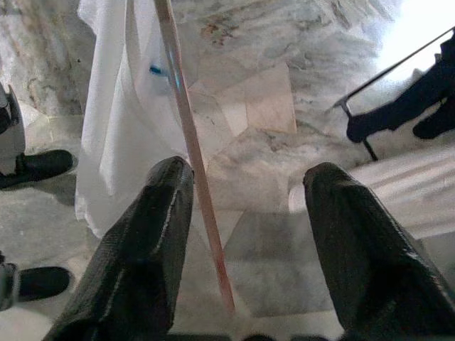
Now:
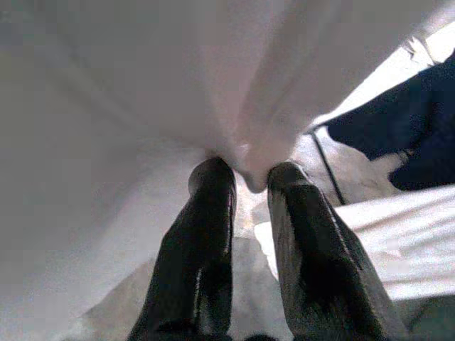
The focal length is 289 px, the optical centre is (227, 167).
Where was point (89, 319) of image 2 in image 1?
hidden
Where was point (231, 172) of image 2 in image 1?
on the gripper
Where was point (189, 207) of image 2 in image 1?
on the gripper
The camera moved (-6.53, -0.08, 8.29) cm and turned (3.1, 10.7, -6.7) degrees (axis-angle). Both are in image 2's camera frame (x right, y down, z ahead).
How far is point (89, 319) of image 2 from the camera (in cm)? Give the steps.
Same point in image 1: hidden, so can't triangulate
Depth ≈ 60.5 cm
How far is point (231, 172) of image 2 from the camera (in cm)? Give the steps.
Same point in image 1: it moves with the camera, so can't triangulate
Depth ≈ 8.3 cm
